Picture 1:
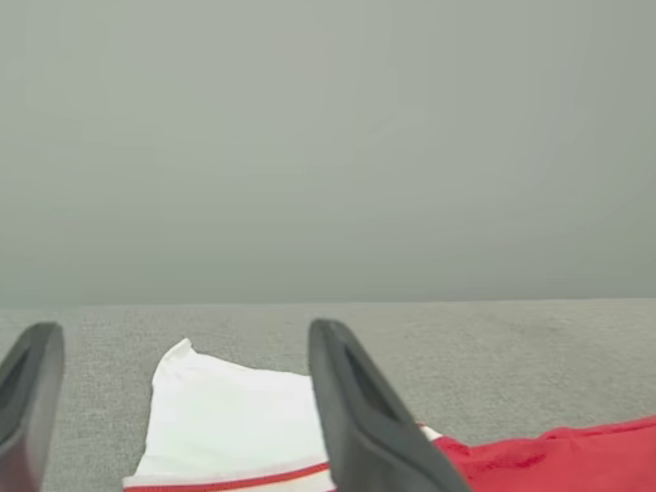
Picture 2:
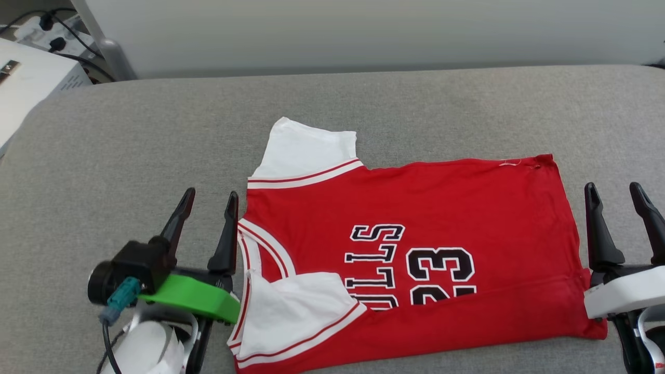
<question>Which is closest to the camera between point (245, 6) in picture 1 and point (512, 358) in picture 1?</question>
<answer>point (512, 358) in picture 1</answer>
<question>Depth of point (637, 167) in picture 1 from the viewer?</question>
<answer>74.6 cm</answer>
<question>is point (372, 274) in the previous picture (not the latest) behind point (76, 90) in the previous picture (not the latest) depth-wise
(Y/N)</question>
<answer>Y</answer>
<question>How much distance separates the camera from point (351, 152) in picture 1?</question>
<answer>60.8 cm</answer>
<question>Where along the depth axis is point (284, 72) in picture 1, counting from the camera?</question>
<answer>55.0 cm</answer>
